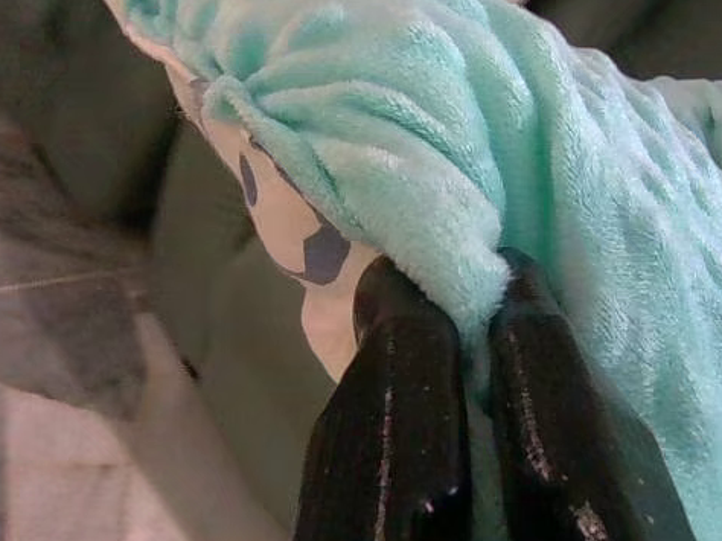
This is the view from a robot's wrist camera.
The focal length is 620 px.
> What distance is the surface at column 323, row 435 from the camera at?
About 6.8 cm.
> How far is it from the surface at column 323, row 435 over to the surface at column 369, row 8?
About 7.9 cm.
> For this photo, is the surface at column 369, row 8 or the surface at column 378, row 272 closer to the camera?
The surface at column 378, row 272.
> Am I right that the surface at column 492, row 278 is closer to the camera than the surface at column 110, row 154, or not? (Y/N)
Y.
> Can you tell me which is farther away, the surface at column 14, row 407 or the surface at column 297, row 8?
The surface at column 14, row 407.
